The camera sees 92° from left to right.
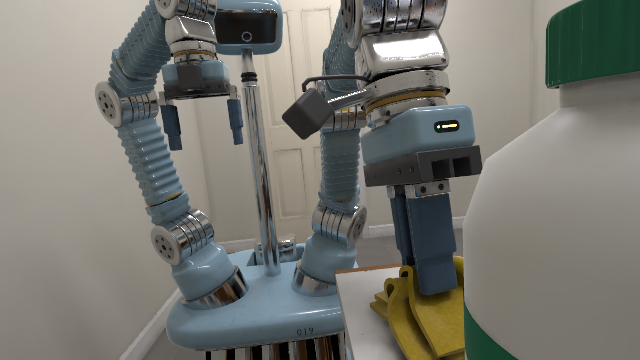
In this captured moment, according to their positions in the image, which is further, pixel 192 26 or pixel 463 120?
pixel 192 26

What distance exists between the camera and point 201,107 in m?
2.449

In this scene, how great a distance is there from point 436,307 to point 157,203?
684 mm

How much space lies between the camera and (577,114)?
2.58 inches

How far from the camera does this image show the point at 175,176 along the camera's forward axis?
0.757 m

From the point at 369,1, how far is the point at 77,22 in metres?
1.472

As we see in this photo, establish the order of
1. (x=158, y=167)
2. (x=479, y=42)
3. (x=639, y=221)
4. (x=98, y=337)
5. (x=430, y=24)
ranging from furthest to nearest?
(x=479, y=42)
(x=98, y=337)
(x=158, y=167)
(x=430, y=24)
(x=639, y=221)

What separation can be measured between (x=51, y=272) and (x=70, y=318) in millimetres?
179

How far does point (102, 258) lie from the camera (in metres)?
1.217

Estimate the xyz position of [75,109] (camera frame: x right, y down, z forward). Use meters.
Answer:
(-0.906, -0.261, 1.151)

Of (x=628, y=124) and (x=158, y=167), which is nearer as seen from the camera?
(x=628, y=124)

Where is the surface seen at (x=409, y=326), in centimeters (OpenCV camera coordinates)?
(6.6, 10.8, 22.9)

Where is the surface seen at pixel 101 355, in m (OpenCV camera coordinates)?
(-0.815, 0.654, 1.159)

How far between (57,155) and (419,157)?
127.3 centimetres

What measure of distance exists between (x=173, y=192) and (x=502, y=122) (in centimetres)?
267.8

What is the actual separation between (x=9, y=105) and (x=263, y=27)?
78.5cm

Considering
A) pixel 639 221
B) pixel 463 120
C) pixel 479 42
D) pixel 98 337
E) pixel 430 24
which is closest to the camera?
pixel 639 221

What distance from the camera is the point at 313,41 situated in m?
2.428

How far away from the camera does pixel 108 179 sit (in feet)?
4.270

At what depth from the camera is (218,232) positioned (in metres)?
2.600

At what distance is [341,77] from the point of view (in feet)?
0.749

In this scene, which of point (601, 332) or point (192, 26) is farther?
point (192, 26)

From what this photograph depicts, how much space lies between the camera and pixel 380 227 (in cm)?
265.3
